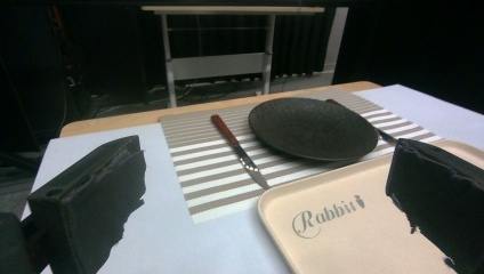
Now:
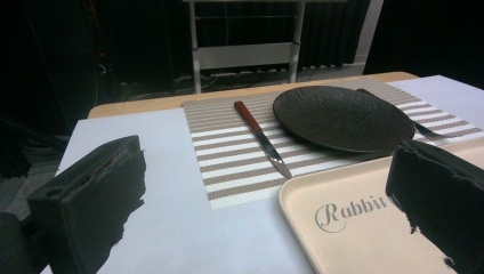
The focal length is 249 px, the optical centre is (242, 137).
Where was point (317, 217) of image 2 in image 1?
[294, 224]
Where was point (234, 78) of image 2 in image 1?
[209, 88]
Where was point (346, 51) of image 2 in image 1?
[315, 60]
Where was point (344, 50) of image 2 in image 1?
[313, 59]
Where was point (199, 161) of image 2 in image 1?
[179, 176]
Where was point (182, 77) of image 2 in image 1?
[155, 88]
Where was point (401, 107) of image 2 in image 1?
[366, 116]
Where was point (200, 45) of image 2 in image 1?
[173, 56]
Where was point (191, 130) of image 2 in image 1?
[169, 145]
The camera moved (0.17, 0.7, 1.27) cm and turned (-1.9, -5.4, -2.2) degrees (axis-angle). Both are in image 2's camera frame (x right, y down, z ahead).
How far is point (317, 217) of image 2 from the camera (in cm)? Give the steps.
In image 1: (294, 224)
Lens distortion: small
Corrected for the turn = (294, 224) rotated by (1.9, 5.4, 2.2) degrees = (315, 219)
Parallax in x = 315 - 317 = -2 px, too small to triangulate
Estimated depth ~ 24.4 cm
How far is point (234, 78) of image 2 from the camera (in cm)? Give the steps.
In image 1: (209, 88)
Lens distortion: small
Corrected for the turn = (209, 88) rotated by (1.9, 5.4, 2.2) degrees = (235, 79)
Parallax in x = 235 - 234 = 1 px, too small to triangulate
Estimated depth ~ 227.9 cm
